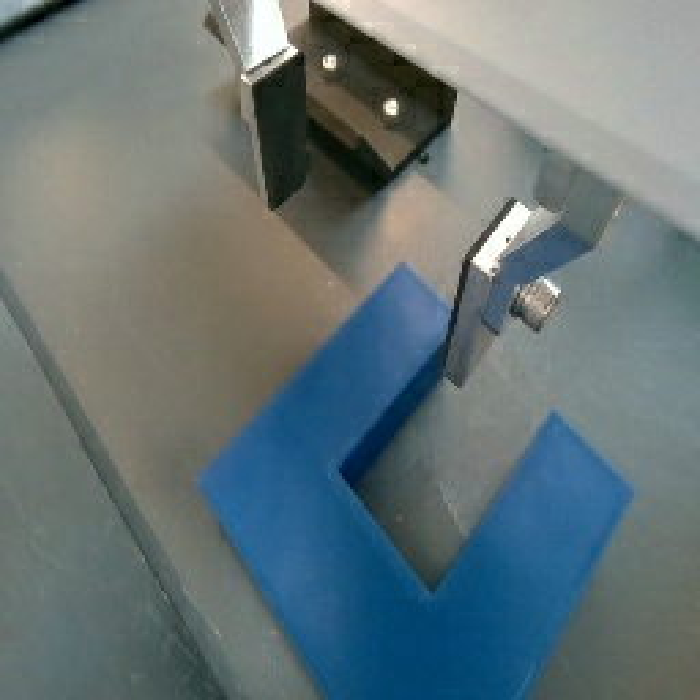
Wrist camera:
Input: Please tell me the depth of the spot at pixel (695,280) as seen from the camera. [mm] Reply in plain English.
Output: From the viewpoint of this photo, the spot at pixel (695,280) is 206 mm away.
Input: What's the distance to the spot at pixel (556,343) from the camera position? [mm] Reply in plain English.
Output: The scene depth at the spot at pixel (556,343) is 192 mm.
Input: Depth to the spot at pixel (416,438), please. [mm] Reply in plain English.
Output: The camera is separated from the spot at pixel (416,438) by 174 mm.
